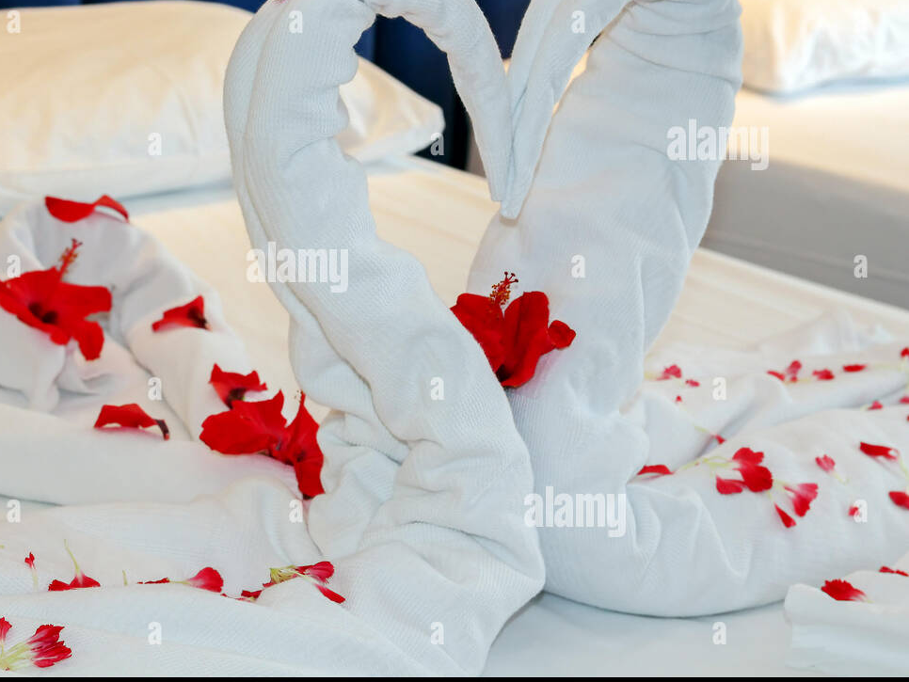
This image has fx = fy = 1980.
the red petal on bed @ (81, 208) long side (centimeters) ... 5.7
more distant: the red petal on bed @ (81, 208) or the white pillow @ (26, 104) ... white pillow
